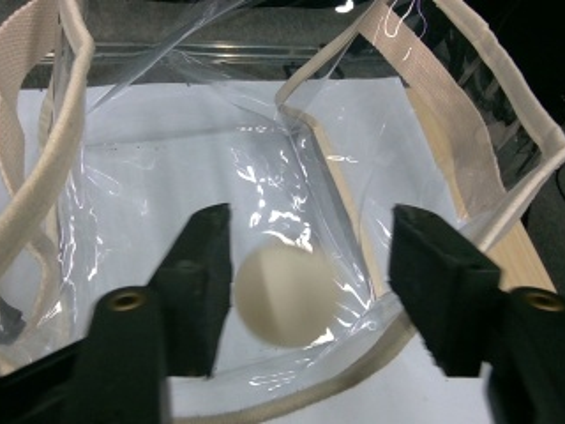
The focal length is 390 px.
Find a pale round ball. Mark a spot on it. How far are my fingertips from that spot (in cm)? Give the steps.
Where the fingertips would meet: at (310, 233), depth ≈ 11.2 cm
Pale round ball: at (285, 294), depth ≈ 31.4 cm
Ahead = object depth - fingertip depth = 31.4 - 11.2 = 20.2 cm
Right of the fingertips ≈ -0.5 cm
Down from the fingertips ≈ 6.1 cm
Straight-line distance = √(ahead² + right² + down²) = √(20.2² + (-0.5)² + 6.1²) = 21.1 cm
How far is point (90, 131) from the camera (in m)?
0.33
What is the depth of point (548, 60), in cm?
124.7
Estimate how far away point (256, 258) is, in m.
0.32
